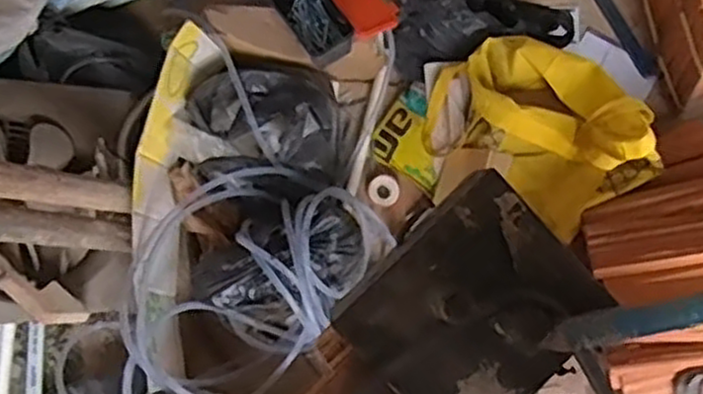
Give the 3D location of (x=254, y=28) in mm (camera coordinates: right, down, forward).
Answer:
(-148, -258, 1155)

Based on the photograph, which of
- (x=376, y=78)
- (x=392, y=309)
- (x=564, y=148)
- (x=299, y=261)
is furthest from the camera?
(x=376, y=78)

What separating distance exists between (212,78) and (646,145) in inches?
25.73

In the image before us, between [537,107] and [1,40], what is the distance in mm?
765

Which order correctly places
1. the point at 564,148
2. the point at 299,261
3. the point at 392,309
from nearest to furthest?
the point at 392,309 → the point at 299,261 → the point at 564,148

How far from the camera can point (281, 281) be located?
1038 mm

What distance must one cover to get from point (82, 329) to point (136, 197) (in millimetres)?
324

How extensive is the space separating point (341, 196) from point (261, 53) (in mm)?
250

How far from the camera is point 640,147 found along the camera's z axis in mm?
1031

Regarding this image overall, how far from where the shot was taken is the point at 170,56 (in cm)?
109.7

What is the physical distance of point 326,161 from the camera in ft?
3.76

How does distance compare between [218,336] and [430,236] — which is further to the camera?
[218,336]

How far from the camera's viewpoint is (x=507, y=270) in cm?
30.5

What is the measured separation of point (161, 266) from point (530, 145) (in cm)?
58.0

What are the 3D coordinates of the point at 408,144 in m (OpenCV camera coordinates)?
(0.096, -0.087, 1.250)

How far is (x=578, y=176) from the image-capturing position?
1147mm

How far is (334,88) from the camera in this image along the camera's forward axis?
1260 mm

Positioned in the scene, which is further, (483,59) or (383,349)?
(483,59)

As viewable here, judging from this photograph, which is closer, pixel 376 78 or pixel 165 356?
pixel 165 356

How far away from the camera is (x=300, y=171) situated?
3.730ft

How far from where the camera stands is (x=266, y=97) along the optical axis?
1.13 m

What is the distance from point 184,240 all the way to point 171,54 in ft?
0.91

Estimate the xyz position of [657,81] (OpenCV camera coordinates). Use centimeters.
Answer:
(52.3, -19.8, 125.3)
